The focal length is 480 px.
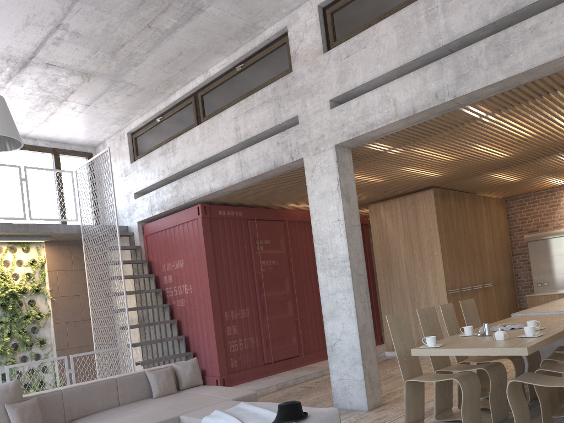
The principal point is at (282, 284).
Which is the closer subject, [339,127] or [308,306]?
[339,127]

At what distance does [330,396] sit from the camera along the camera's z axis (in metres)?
6.91

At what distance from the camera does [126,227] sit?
9.51m

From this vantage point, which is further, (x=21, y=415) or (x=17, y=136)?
(x=21, y=415)

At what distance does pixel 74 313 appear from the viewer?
9.40 m

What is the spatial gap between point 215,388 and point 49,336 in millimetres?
4931

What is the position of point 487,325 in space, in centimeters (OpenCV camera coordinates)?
(199, 40, 467)

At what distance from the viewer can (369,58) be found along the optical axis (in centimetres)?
547

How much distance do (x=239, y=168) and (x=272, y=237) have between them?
87.6 inches

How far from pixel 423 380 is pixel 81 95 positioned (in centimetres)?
689

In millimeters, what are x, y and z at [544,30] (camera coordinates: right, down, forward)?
(2299, -2227, 4231)

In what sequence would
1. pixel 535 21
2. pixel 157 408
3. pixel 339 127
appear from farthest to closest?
pixel 339 127 > pixel 157 408 > pixel 535 21

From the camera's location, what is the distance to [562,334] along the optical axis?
4.40m

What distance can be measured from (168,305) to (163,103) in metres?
3.55

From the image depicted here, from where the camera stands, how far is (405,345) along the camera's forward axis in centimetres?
491

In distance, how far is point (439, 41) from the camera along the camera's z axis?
4.89m

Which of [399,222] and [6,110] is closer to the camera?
[6,110]

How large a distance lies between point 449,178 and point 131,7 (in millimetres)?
5803

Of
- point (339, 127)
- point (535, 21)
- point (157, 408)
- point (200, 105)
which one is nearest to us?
point (535, 21)

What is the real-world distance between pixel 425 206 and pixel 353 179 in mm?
3723

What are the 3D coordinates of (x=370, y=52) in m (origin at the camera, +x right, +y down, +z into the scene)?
(1.00, -2.62, 5.46)

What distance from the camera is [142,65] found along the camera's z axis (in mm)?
7109

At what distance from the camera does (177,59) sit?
7074 mm
